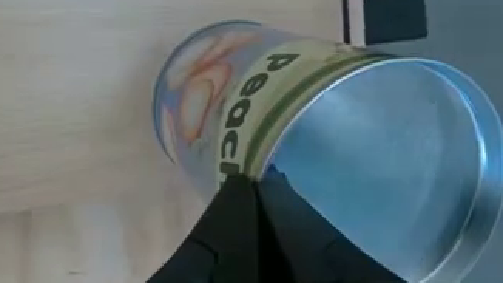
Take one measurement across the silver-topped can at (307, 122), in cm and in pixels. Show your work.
Physical span ≈ 11.8 cm
Edge pixels: (166, 64), (502, 204)
Apparent span = √((502 − 166)² + (204 − 64)²) = 364 px
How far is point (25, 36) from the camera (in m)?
0.180
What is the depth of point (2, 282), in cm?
22.4
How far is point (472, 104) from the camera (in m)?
0.133
